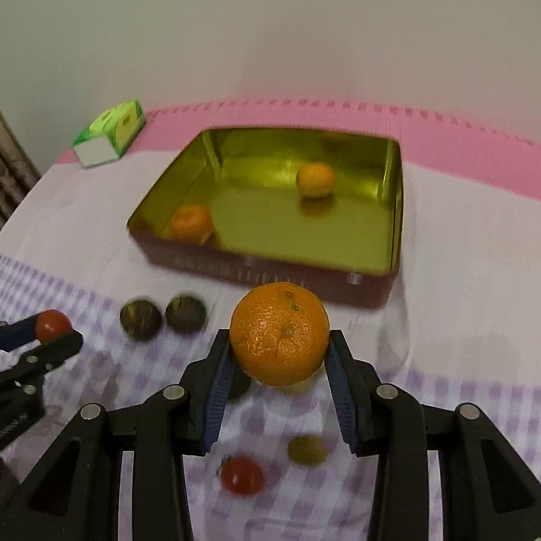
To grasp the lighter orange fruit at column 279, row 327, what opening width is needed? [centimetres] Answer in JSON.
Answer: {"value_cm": 3.8}
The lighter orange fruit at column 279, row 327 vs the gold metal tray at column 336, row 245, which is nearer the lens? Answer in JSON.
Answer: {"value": "lighter orange fruit"}
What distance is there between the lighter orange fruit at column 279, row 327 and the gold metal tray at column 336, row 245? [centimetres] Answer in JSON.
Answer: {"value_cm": 16.6}
